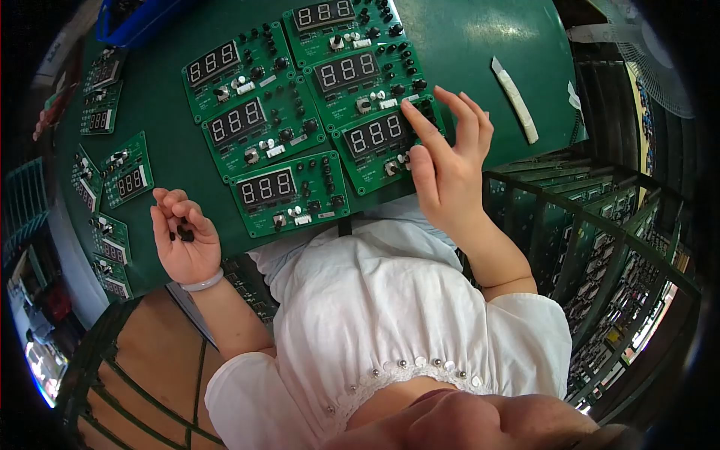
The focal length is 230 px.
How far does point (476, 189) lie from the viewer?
0.214 m

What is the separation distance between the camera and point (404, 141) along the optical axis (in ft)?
0.757

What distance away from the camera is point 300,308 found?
25.1 cm

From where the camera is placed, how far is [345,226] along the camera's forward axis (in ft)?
1.382

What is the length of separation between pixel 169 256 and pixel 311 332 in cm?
18.1

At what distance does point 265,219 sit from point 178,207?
10.7 centimetres

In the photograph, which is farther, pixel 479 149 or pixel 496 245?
pixel 496 245

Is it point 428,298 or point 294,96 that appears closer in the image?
point 294,96

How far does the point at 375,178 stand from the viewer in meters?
0.243

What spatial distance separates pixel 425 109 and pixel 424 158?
0.072 meters

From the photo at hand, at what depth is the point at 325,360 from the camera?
20.4 centimetres

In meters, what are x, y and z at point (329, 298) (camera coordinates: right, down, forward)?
(-0.032, 0.079, 0.255)

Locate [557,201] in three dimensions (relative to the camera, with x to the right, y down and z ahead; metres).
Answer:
(0.431, -0.059, 0.357)

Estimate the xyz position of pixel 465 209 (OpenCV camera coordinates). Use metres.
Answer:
(0.106, -0.020, 0.212)

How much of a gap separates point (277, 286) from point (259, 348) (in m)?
0.146

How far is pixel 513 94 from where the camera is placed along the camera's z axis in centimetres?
21.7

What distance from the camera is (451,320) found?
0.221m

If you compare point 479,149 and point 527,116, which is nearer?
point 479,149

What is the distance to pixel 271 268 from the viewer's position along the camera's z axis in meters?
0.485

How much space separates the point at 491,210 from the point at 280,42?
74.5cm

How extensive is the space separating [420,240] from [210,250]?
1.152 ft
